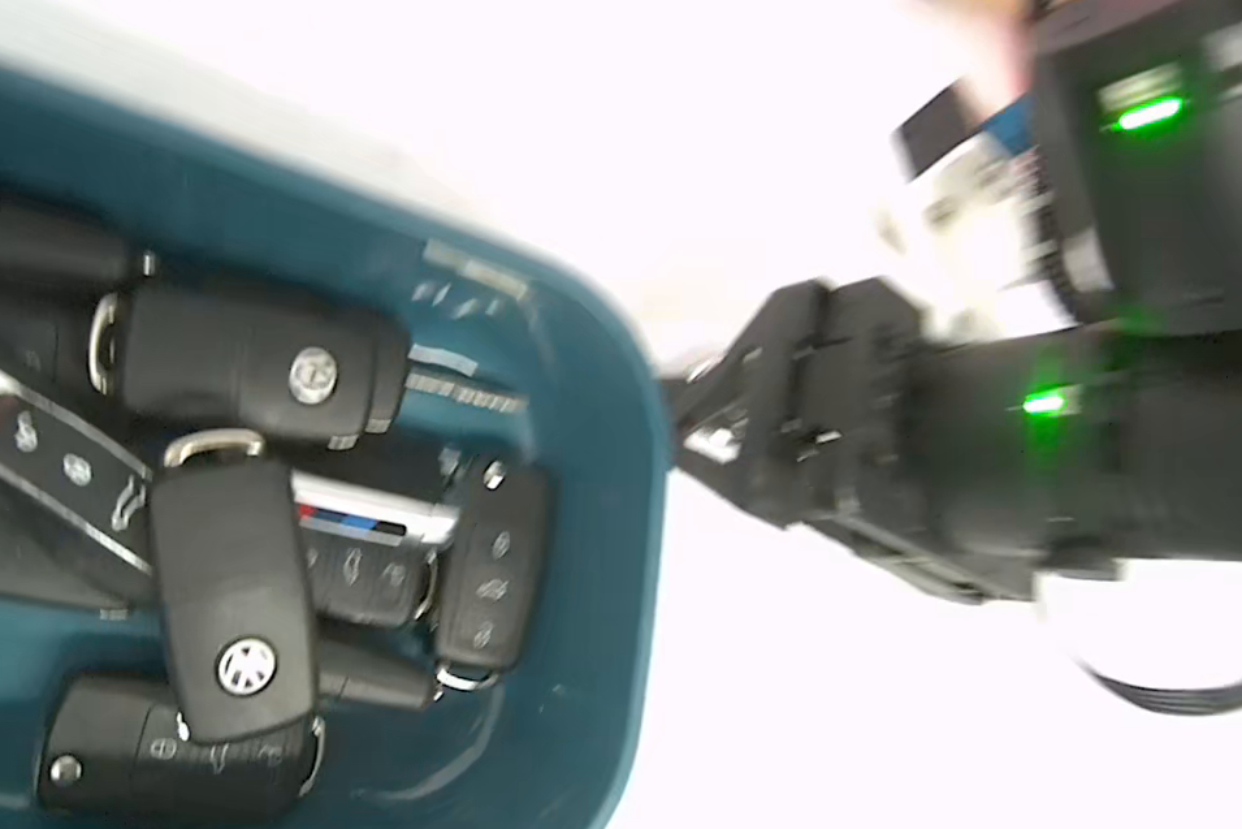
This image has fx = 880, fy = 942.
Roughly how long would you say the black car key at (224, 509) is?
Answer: 6.9 cm
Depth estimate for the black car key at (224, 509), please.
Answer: 20.4 cm
